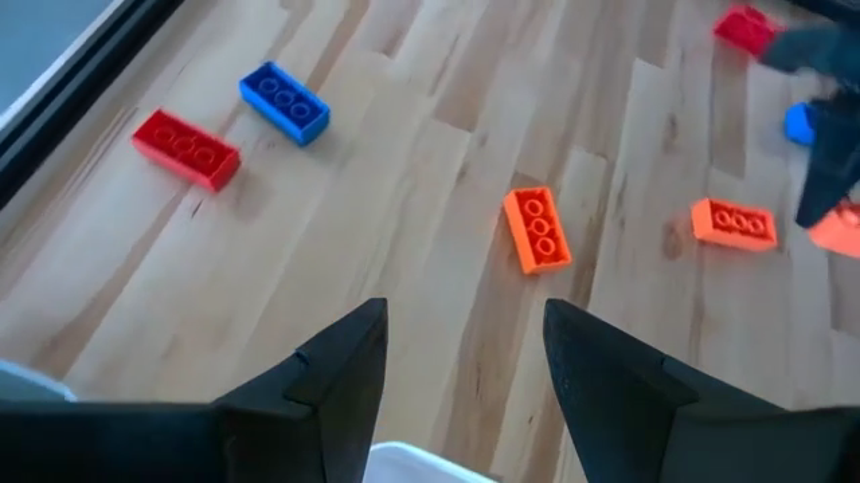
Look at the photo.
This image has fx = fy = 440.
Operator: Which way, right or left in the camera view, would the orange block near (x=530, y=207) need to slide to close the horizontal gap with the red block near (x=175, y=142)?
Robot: left
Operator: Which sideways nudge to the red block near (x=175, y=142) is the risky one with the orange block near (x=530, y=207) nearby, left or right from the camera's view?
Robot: right
